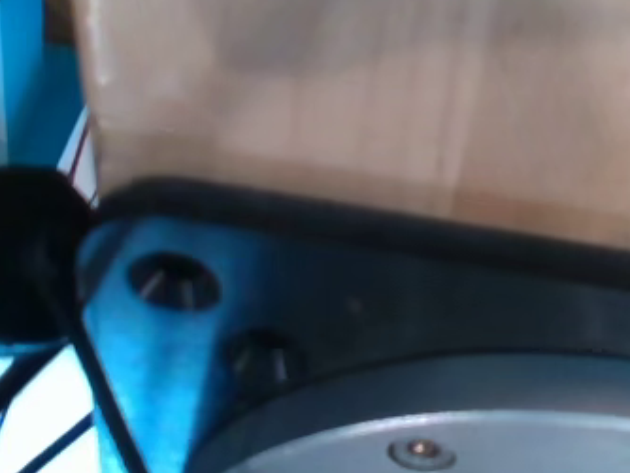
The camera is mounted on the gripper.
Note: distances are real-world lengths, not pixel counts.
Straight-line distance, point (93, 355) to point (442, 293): 4.7 centimeters.
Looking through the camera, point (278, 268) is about 14.1 centimeters away.
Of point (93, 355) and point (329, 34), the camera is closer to point (329, 34).
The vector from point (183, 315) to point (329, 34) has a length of 4.9 centimeters.
